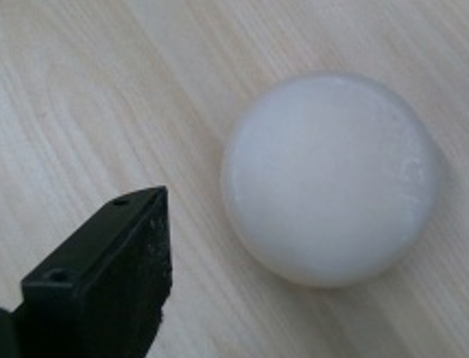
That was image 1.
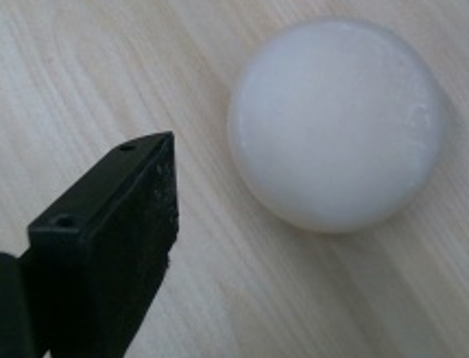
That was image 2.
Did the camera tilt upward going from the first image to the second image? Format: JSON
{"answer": "no"}
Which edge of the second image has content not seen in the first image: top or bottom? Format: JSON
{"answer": "bottom"}
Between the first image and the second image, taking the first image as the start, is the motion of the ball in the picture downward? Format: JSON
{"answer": "no"}
